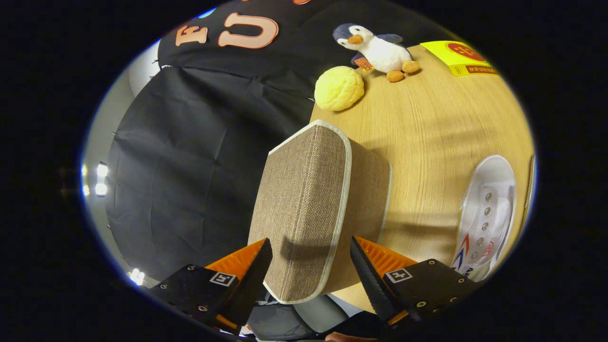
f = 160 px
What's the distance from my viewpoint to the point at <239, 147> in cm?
~84.4 centimeters.
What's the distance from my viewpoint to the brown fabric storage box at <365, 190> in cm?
~21.0 centimeters.
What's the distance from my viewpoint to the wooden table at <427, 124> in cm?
~20.9 centimeters.
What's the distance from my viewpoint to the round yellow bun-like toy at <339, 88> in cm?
~33.8 centimeters.
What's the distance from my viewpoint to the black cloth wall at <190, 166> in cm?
~72.2 centimeters.
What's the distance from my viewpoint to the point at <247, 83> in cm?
~74.8 centimeters.
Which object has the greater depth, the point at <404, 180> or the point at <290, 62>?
The point at <290, 62>.
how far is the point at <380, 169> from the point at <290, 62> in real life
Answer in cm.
~83.8 centimeters.
